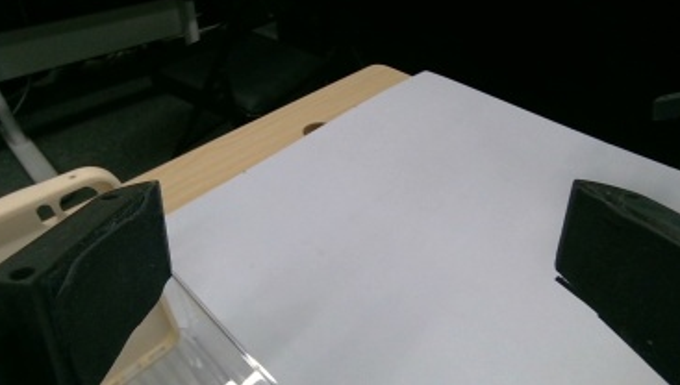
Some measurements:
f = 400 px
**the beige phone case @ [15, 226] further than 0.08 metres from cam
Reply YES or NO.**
YES

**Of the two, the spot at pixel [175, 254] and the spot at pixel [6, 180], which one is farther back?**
spot at pixel [6, 180]

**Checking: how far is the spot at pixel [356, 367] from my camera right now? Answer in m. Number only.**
0.301

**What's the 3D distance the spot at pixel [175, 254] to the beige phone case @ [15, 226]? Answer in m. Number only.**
0.187

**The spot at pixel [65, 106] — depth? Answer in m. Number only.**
1.640

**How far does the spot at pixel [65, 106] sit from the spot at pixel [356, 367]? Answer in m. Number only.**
1.833

